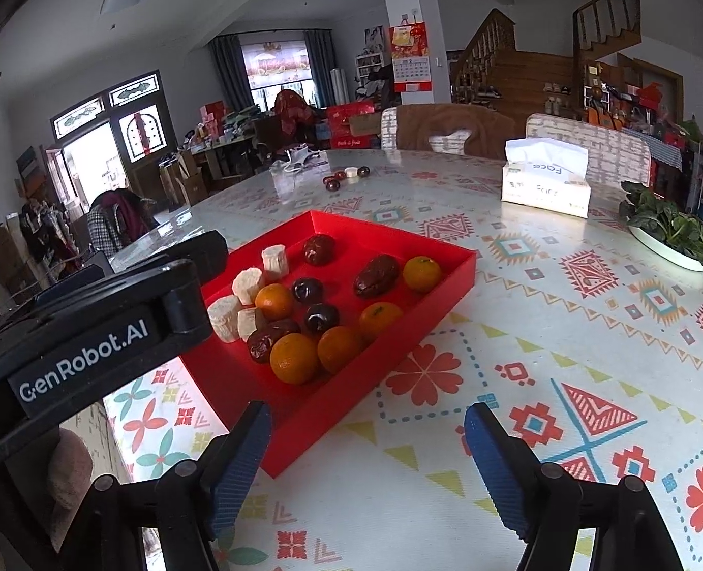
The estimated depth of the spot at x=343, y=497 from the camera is 0.14 m.
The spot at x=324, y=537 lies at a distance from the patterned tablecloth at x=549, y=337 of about 0.21 m.
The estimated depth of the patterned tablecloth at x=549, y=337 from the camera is 0.21 m.
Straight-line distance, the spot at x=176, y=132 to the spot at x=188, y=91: 0.80 m.
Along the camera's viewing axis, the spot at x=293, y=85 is 5.54 m out.
